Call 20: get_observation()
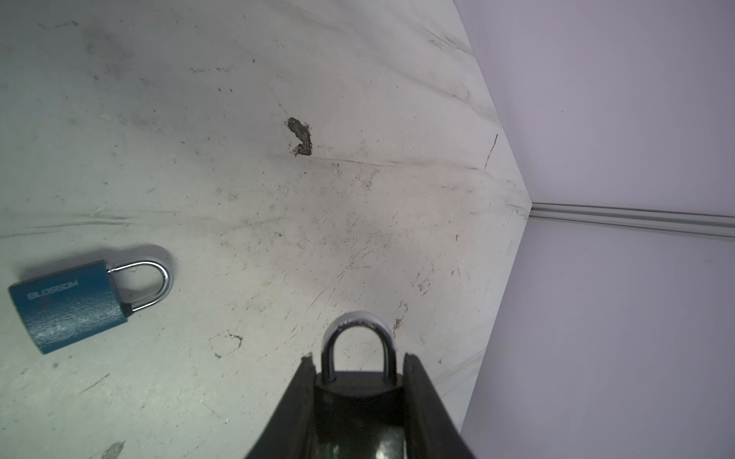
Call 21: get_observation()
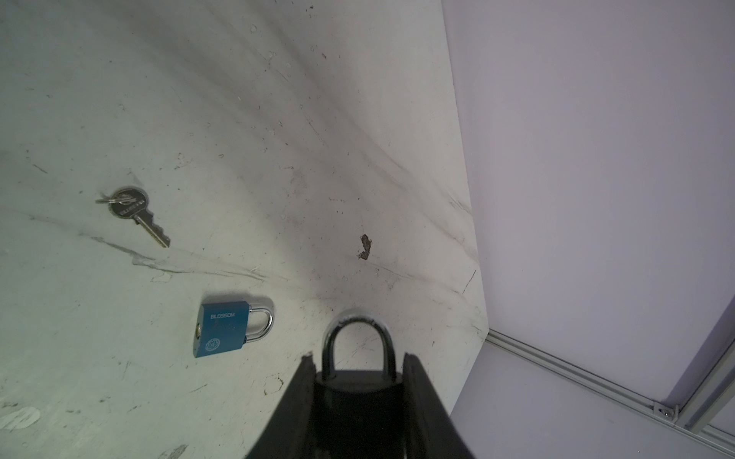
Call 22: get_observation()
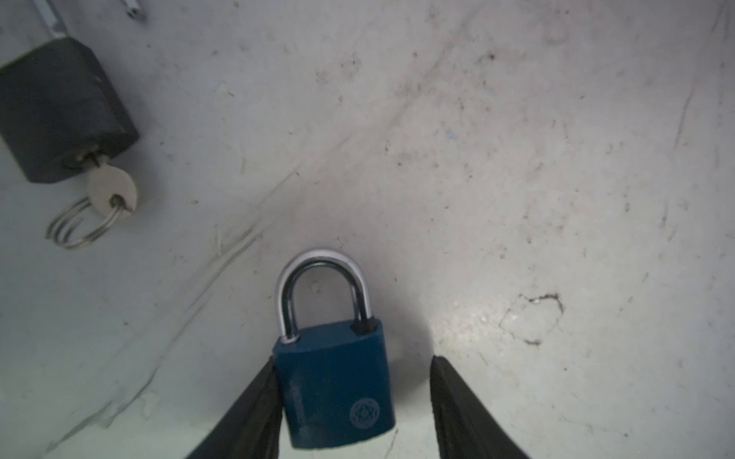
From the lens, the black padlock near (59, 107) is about 8 cm away.
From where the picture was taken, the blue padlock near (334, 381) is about 8 cm away.
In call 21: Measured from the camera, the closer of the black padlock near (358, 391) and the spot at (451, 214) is the black padlock near (358, 391).
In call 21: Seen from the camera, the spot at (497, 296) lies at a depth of 69 cm.
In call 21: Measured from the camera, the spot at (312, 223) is 26 cm away.
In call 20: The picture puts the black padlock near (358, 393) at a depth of 9 cm.
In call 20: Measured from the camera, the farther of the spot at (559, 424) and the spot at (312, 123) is the spot at (559, 424).
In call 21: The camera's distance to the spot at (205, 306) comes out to 20 cm.
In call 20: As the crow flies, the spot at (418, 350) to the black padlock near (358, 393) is 34 cm.
